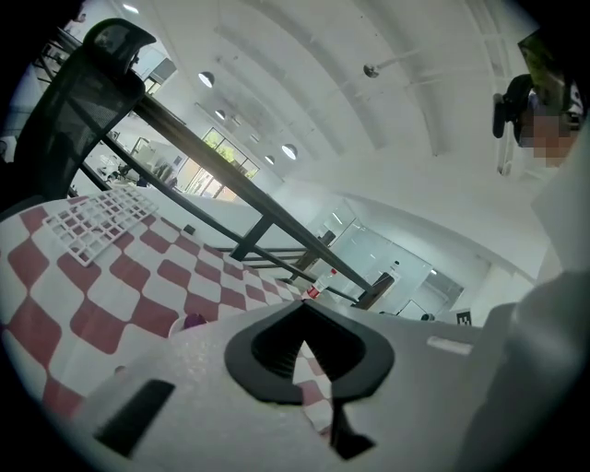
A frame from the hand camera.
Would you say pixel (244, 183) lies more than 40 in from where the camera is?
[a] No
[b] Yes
a
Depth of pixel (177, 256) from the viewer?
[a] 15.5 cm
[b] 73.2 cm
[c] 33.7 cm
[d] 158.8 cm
c
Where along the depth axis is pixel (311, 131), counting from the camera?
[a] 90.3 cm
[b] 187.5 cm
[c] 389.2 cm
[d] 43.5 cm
c
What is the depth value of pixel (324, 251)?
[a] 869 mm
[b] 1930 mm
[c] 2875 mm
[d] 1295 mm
a
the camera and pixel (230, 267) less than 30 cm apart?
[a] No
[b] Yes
a
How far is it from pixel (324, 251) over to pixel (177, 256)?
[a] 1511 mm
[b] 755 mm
b
